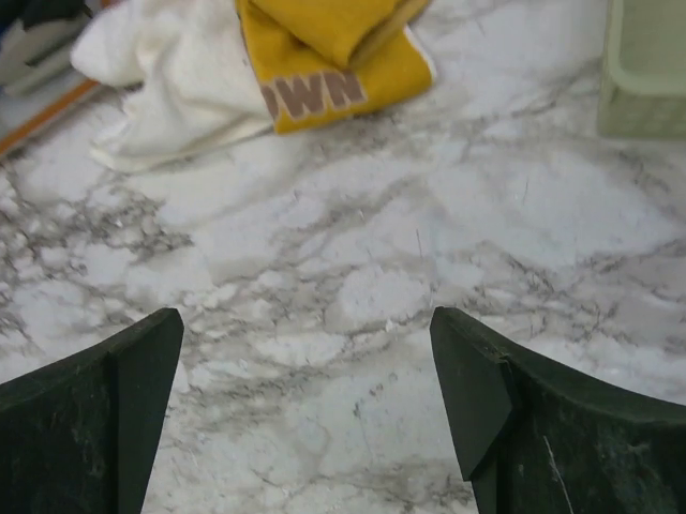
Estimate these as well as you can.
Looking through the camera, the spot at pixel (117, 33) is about 41.2 cm away.
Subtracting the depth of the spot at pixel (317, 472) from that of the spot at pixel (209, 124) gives 5.5 cm.
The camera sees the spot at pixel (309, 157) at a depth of 39.1 cm.
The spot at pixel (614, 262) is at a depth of 30.8 cm.
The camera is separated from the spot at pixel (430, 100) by 37.0 cm.
